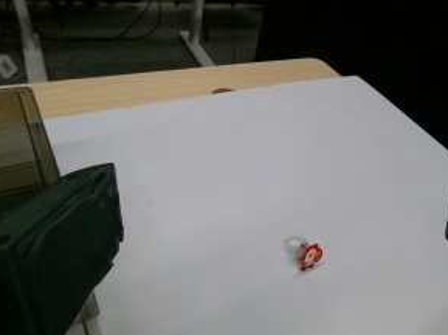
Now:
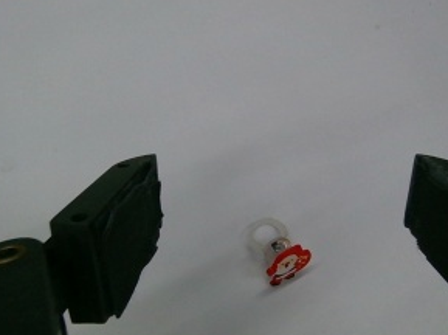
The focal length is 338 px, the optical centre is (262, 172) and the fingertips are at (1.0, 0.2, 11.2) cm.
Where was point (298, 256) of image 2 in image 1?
[316, 251]
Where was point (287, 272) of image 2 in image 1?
[310, 261]
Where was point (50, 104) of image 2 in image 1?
[168, 168]
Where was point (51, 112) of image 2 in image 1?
[169, 173]
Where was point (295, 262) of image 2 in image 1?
[314, 255]
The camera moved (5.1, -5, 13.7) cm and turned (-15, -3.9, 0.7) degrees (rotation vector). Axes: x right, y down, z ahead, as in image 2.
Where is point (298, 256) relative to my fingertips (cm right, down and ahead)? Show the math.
Match in image 1: (316, 251)
Lens distortion: small
With the camera's turn undone = (316, 251) rotated by (15, 3.9, -0.7) degrees = (339, 161)
Parallax in y = 161 - 256 = -95 px
Pixels from centre = 161 - 172 = -11 px
Depth = (focal length * move down - pixels from centre * move ahead) / parallax = (338 * (-5) - (-11) * 13.7) / (-95) = (-1690 - (-150.7)) / (-95) = -1539.3 / (-95) = 16.2 cm
Right of the camera = (x - centre x) * depth / focal length = (298 - 262) * 16.2 / 338 = 1.7 cm
Down from the camera = (y - centre y) * depth / focal length = (256 - 172) * 16.2 / 338 = 4.0 cm
From the fingertips = (right, down, depth) - fingertips = (1.7, 4.0, 16.2) - (1.0, 0.2, 11.2) = (0.7, 3.8, 5.0) cm
Would closing now pinch that exact spot? no
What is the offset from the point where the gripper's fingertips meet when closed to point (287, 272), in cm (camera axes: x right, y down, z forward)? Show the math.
Match in image 1: (310, 261)
Lens distortion: small
With the camera's turn undone = (310, 261) rotated by (15, 3.9, -0.7) degrees = (332, 170)
Parallax in y = 170 - 272 = -102 px
Pixels from centre = 170 - 172 = -2 px
Depth = (focal length * move down - pixels from centre * move ahead) / parallax = (338 * (-5) - (-2) * 13.7) / (-102) = (-1690 - (-27.4)) / (-102) = -1662.6 / (-102) = 16.3 cm
Right of the camera = (x - centre x) * depth / focal length = (287 - 262) * 16.3 / 338 = 1.2 cm
Down from the camera = (y - centre y) * depth / focal length = (272 - 172) * 16.3 / 338 = 4.8 cm
From the fingertips = (right, down, depth) - fingertips = (1.2, 4.8, 16.3) - (1.0, 0.2, 11.2) = (0.2, 4.6, 5.1) cm
Would closing now pinch that exact spot? no
